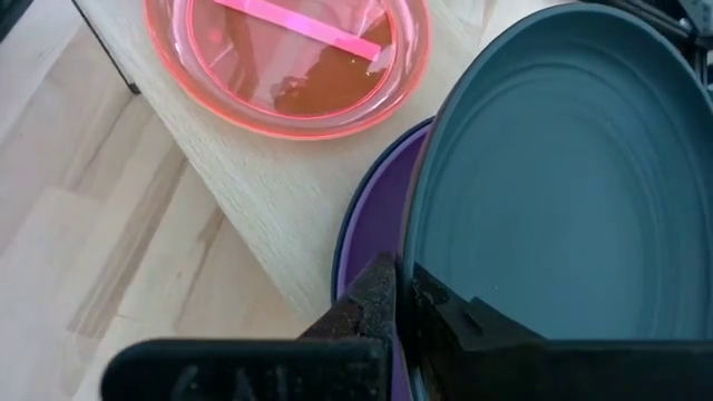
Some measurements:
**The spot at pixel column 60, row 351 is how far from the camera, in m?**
Approx. 0.262 metres

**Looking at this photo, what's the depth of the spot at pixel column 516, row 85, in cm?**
Approx. 13.7 centimetres

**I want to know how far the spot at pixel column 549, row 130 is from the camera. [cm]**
Approx. 14.9 centimetres

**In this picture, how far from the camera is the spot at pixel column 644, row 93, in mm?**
Approx. 161 millimetres

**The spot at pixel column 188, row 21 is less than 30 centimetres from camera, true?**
Yes

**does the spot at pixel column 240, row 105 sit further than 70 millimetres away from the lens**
Yes

